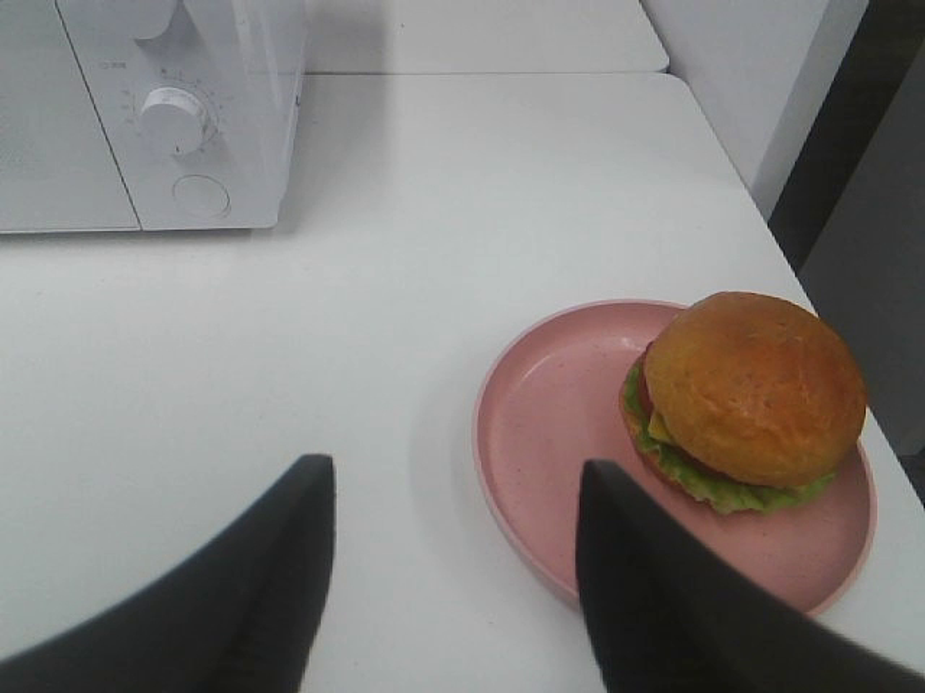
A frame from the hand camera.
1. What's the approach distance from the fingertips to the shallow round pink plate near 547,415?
10.4 in.
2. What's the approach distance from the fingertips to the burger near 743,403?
7.6 in.
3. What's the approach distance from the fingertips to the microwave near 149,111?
13.2 in.
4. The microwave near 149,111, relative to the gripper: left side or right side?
Left.
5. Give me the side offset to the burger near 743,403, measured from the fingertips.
Right: 5.2 in.
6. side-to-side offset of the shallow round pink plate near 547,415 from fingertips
Right: 2.1 in.
